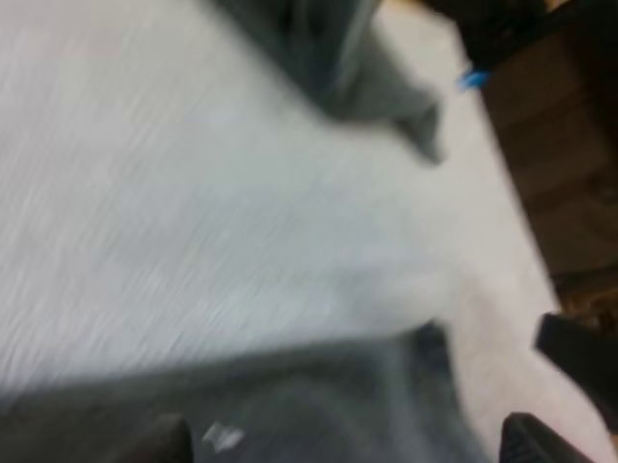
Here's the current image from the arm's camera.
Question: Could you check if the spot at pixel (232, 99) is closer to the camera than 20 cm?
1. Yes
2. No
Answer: 2

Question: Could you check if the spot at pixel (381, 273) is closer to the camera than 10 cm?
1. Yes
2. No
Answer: 2

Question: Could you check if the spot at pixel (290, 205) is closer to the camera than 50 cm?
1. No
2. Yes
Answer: 2

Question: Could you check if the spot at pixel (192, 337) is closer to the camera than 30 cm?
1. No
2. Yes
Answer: 2

